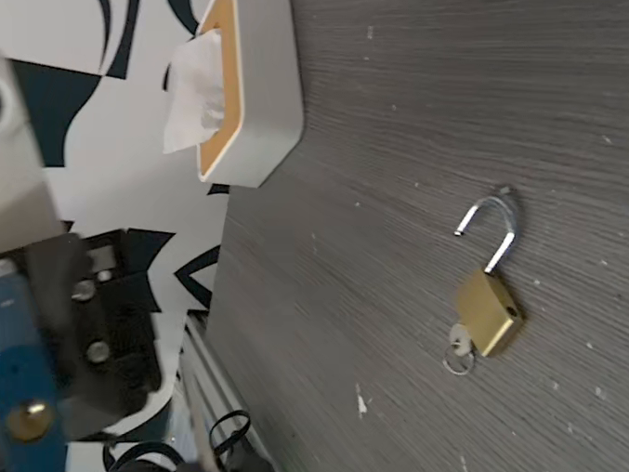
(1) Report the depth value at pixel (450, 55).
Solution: It's 38.2 centimetres away.
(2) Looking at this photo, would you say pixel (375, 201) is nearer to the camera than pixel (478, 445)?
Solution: no
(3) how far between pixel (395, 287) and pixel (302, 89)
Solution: Just about 21.4 centimetres.
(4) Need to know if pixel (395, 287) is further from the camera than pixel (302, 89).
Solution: no
